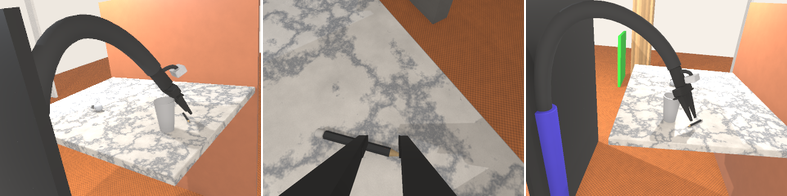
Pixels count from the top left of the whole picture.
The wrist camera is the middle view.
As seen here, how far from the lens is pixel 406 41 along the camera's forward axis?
0.773 ft

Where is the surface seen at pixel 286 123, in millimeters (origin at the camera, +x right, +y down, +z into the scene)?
(-119, 29, 188)

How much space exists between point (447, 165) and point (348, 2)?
10.54 inches

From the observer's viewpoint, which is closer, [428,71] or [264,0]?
[428,71]

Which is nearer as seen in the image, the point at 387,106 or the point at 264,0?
the point at 387,106

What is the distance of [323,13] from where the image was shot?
0.255 m

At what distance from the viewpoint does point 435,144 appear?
18.0 centimetres

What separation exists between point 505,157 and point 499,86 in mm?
1018

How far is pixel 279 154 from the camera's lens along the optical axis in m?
0.175

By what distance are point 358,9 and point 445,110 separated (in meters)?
0.200

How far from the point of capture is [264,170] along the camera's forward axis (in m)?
0.169

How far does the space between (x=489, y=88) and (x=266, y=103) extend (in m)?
1.114

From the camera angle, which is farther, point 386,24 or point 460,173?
point 386,24

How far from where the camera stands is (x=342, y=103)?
198mm

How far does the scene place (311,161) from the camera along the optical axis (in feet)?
0.567

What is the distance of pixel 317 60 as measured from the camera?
221mm

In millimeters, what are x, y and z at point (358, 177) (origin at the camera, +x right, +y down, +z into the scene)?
(-34, 78, 167)
